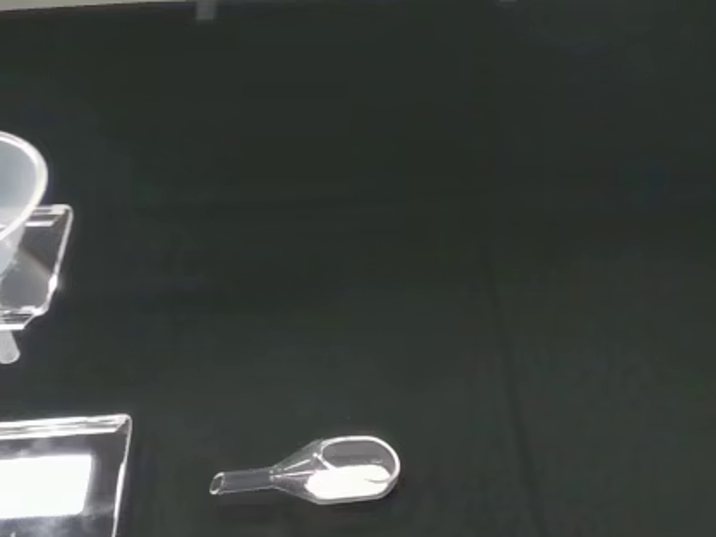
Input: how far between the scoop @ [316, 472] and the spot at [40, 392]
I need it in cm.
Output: Roughly 19.2 centimetres.
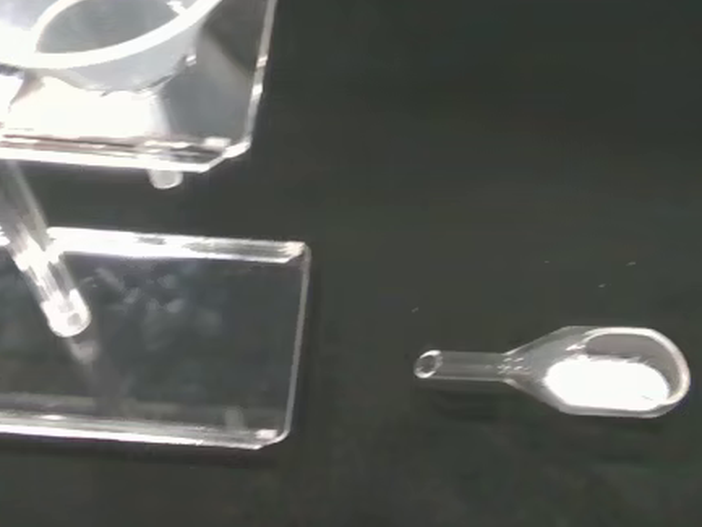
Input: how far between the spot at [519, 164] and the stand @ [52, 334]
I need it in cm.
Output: Roughly 22.8 centimetres.
